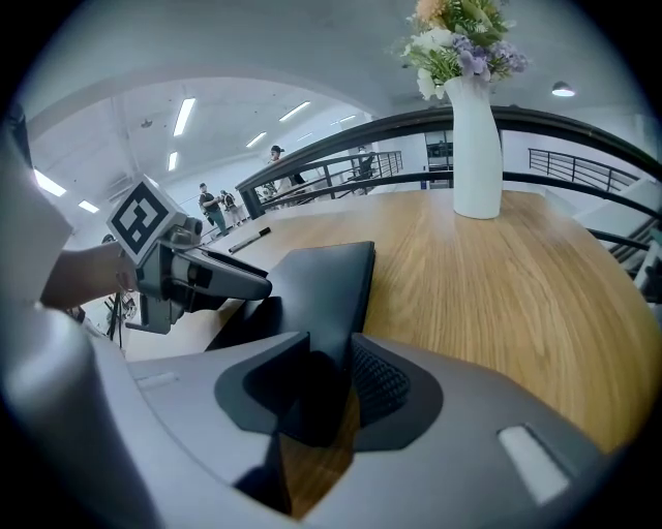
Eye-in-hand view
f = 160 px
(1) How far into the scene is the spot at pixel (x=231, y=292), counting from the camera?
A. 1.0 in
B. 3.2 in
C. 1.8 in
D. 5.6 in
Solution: D
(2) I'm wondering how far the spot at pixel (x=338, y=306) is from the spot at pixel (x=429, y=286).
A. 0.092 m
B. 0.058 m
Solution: A
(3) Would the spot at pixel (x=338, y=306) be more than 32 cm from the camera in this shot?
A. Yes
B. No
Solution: B
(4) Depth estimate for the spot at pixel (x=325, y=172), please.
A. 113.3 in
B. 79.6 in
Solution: B
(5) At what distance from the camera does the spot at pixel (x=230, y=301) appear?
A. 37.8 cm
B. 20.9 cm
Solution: B
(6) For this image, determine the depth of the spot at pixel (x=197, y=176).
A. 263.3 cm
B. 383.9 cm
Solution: B
